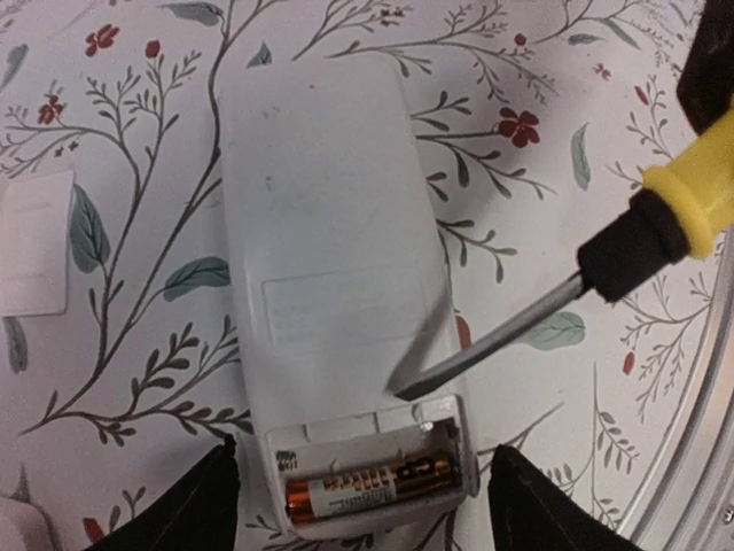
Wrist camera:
For the TCP to aim directly at the screwdriver, the required in-plane correction is 4.9 centimetres to the right and 7.3 centimetres up.
